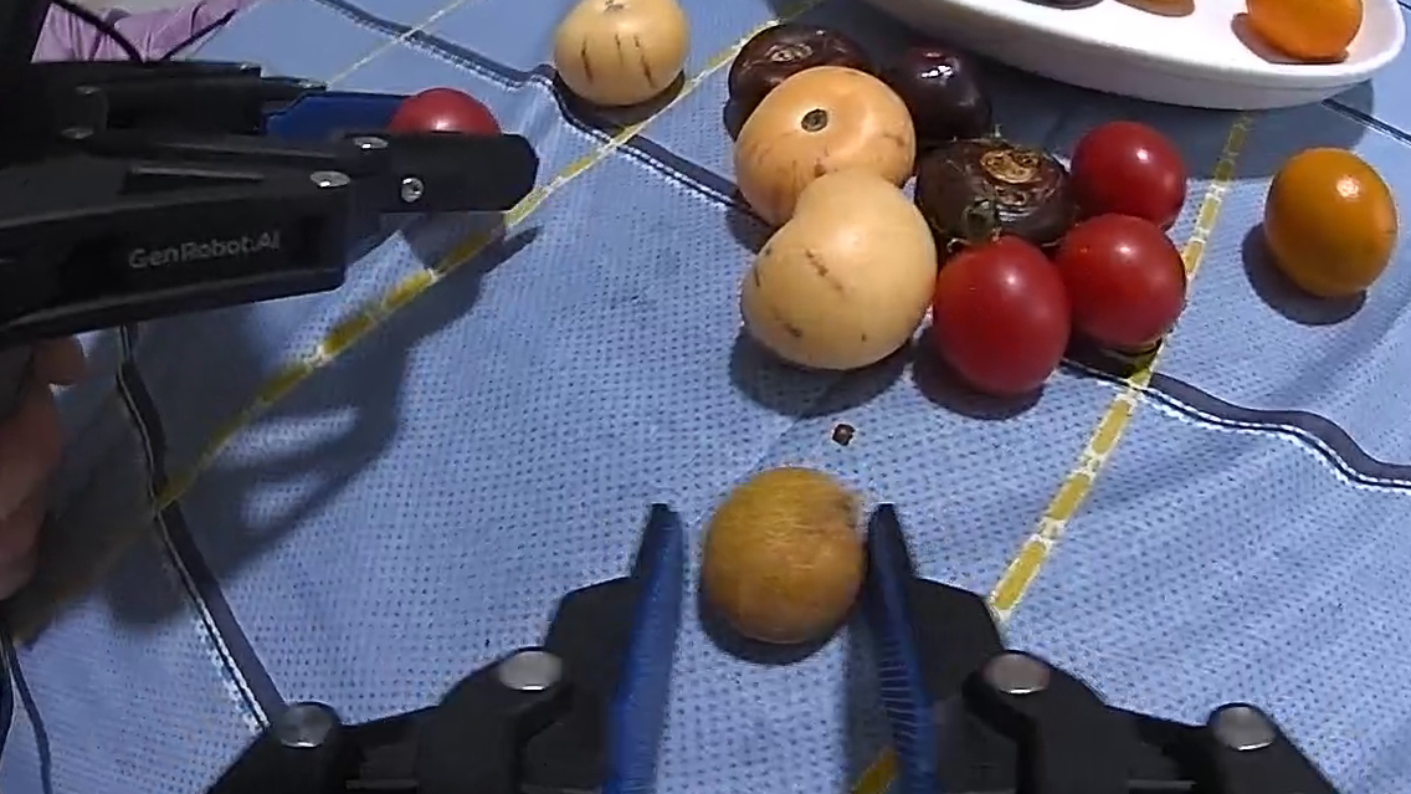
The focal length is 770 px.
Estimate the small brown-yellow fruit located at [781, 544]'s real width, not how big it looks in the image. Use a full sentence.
The true width of the small brown-yellow fruit located at [781, 544] is 2.5 cm.
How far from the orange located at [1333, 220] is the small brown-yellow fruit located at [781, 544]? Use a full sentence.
Taking depth into account, the small brown-yellow fruit located at [781, 544] and the orange located at [1333, 220] are 14.7 cm apart.
